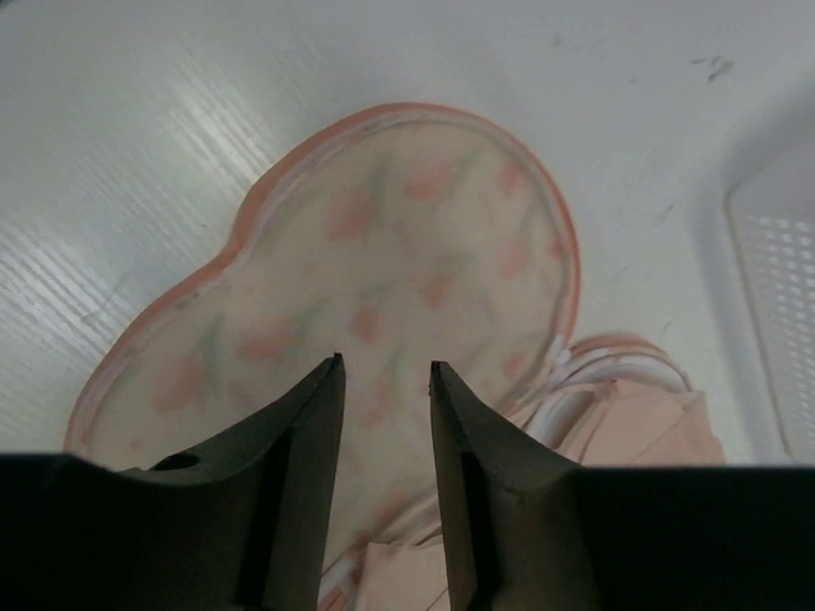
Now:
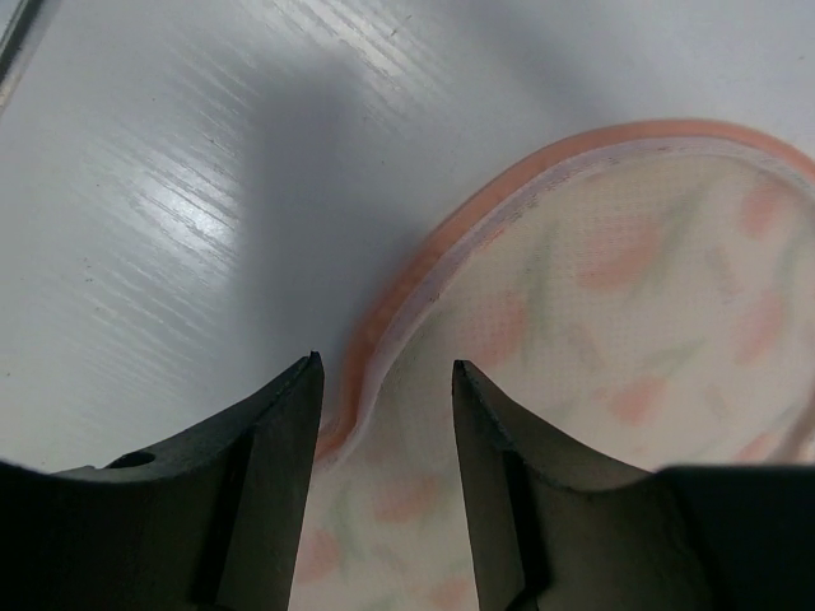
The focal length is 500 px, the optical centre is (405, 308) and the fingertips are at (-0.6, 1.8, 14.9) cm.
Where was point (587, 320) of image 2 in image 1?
[406, 220]
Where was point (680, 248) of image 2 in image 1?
[463, 186]
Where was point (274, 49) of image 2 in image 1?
out of view
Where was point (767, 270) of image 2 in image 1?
[515, 217]
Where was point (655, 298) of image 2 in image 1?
[447, 216]
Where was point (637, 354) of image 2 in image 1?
[437, 254]
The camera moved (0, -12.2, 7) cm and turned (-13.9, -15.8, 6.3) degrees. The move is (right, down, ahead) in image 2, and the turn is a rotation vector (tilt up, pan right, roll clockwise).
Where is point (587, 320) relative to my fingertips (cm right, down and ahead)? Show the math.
In image 1: (406, 220)
Lens distortion: small
With the camera's turn undone = (406, 220) rotated by (13.9, 15.8, -6.3) degrees = (535, 72)
Disparity in y = 72 - 320 = -248 px
Pixels from centre = 72 - 308 = -236 px
Depth = (focal length × move down - pixels from centre × move ahead) / disparity = (500 × (-12.2) - (-236) × 7) / (-248) = (-6100 - (-1652)) / (-248) = -4448 / (-248) = 17.9 cm
Right of the camera = (x - centre x) × depth / focal length = (587 - 405) × 17.9 / 500 = 6.5 cm
Down from the camera = (y - centre y) × depth / focal length = (320 - 308) × 17.9 / 500 = 0.4 cm
From the fingertips = (right, down, depth) - fingertips = (6.5, 0.4, 17.9) - (-0.6, 1.8, 14.9) = (7.1, -1.4, 3.0) cm
Between the fingers? no
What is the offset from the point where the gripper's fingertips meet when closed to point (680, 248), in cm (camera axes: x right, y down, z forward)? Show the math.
In image 1: (463, 186)
Lens distortion: small
With the camera's turn undone = (463, 186) rotated by (13.9, 15.8, -6.3) degrees = (601, 15)
Disparity in y = 15 - 248 = -233 px
Pixels from centre = 15 - 308 = -293 px
Depth = (focal length × move down - pixels from centre × move ahead) / disparity = (500 × (-12.2) - (-293) × 7) / (-233) = (-6100 - (-2051)) / (-233) = -4049 / (-233) = 17.4 cm
Right of the camera = (x - centre x) × depth / focal length = (680 - 405) × 17.4 / 500 = 9.6 cm
Down from the camera = (y - centre y) × depth / focal length = (248 - 308) × 17.4 / 500 = -2.1 cm
From the fingertips = (right, down, depth) - fingertips = (9.6, -2.1, 17.4) - (-0.6, 1.8, 14.9) = (10.2, -3.9, 2.5) cm
Between the fingers? no
